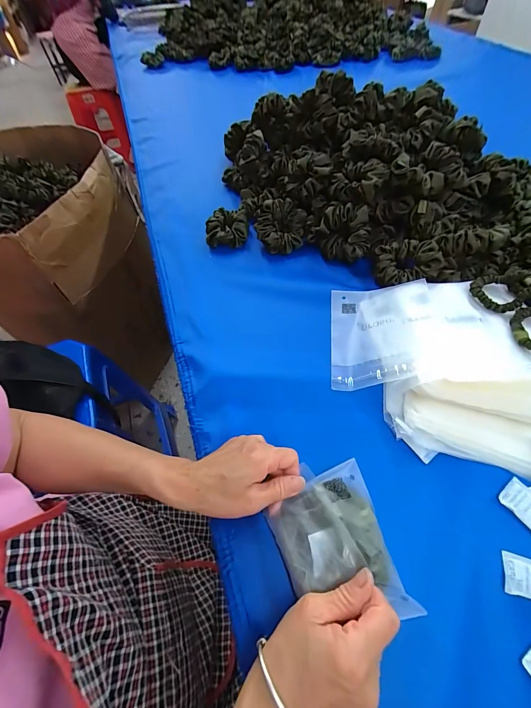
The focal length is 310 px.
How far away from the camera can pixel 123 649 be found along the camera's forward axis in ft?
0.823

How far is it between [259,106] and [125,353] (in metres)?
0.812

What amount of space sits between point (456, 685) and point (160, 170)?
3.345 ft

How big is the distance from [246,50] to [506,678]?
1731mm

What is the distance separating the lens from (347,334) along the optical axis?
1.464 ft

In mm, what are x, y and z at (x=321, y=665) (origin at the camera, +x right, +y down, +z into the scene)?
(37, 205, 201)

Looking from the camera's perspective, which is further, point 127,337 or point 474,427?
point 127,337

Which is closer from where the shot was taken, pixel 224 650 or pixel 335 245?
pixel 224 650

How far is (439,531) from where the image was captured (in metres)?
0.304

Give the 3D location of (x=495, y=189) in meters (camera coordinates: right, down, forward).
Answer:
(0.395, -0.283, 0.526)

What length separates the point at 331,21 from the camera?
143.6 cm

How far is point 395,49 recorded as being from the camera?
4.295 ft

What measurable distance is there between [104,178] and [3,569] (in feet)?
3.116

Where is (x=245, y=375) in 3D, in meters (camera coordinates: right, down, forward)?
(-0.027, 0.030, 0.421)

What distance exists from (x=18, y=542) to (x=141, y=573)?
165 millimetres

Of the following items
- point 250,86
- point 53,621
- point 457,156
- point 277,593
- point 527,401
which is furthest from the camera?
point 250,86

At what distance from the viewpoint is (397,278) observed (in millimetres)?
470

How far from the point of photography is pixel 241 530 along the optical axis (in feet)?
1.004

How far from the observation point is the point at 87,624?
228 millimetres

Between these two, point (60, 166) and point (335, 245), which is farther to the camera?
point (60, 166)

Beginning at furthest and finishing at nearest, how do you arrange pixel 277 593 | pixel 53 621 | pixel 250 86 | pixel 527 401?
pixel 250 86 → pixel 527 401 → pixel 277 593 → pixel 53 621

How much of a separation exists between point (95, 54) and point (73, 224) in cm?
208.3

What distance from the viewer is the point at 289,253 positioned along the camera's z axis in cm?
55.1
